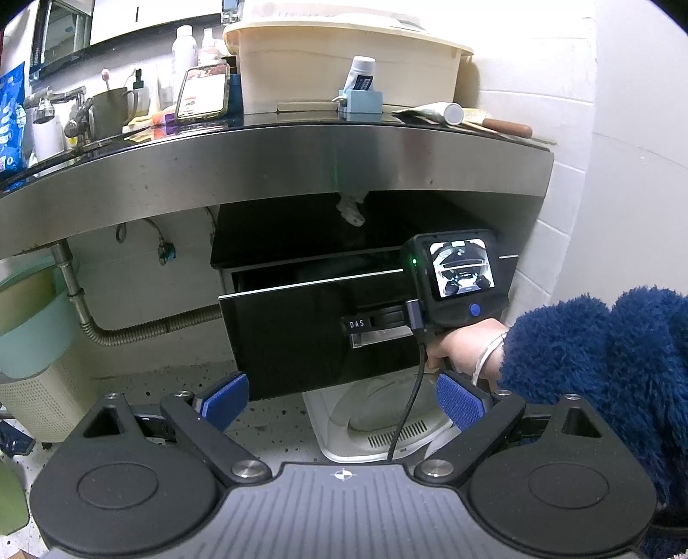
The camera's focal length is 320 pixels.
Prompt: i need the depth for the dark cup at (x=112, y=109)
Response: 19.1 inches

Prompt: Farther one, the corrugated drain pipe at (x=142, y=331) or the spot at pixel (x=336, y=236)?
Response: the corrugated drain pipe at (x=142, y=331)

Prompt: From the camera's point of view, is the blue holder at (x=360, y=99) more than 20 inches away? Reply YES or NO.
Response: NO

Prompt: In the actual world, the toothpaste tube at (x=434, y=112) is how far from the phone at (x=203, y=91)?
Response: 14.1 inches

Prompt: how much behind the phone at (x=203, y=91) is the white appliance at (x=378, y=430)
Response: 11.5 inches

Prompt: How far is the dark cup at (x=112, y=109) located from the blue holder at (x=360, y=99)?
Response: 22.5 inches

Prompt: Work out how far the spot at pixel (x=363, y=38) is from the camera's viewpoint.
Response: 14.9 inches

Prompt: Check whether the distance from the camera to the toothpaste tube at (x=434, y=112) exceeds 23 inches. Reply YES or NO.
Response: NO

